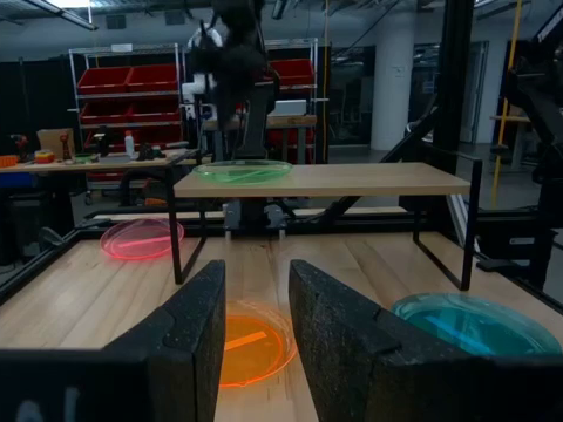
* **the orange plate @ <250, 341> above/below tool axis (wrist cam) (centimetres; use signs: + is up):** -23
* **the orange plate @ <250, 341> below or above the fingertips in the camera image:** below
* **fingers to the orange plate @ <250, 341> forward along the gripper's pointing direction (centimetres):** 26
